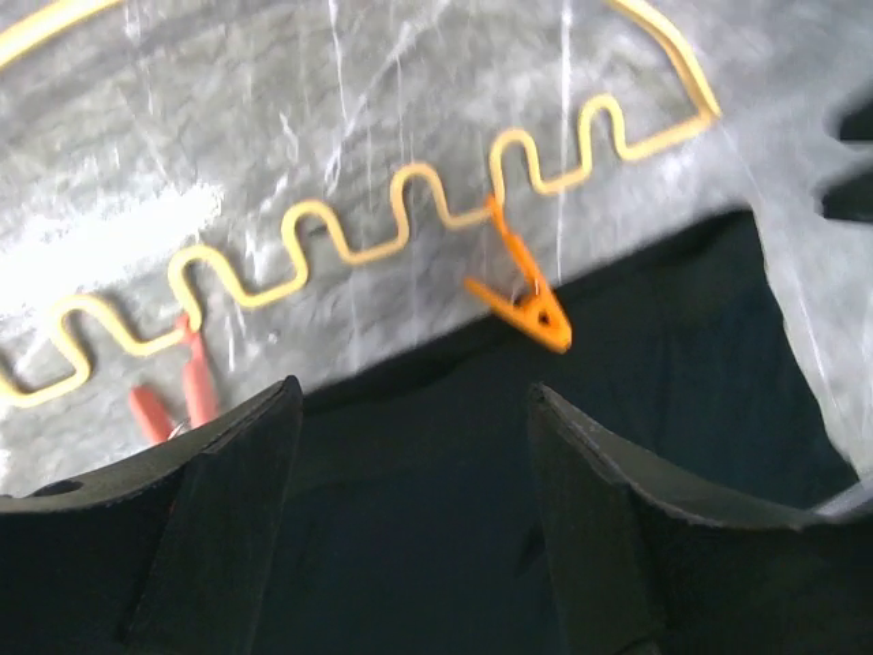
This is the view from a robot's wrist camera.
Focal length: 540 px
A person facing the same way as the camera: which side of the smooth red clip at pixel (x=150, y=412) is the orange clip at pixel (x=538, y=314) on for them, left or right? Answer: right
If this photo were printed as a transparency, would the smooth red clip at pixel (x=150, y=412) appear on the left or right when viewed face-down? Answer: right
